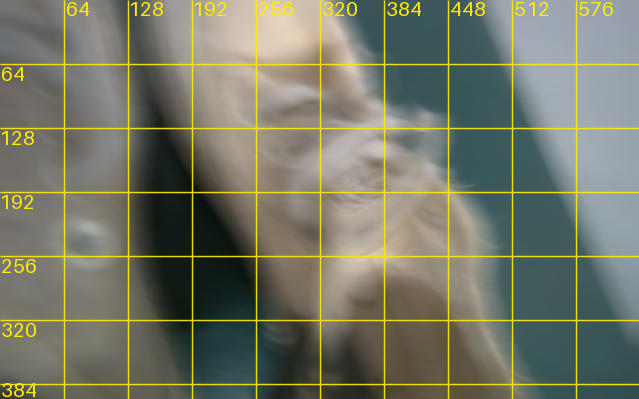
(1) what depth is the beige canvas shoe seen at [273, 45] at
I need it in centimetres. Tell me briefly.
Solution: Depth: 12cm.
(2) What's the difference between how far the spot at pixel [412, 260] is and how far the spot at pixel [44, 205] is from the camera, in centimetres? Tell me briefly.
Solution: It's 6cm deeper.
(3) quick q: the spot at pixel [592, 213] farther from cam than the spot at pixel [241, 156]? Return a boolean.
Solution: true
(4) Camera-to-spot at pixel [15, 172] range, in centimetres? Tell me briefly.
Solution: That's 7cm.
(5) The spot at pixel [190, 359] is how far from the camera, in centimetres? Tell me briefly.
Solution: Somewhere near 12cm.
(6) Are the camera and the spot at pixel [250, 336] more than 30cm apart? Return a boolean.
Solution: false
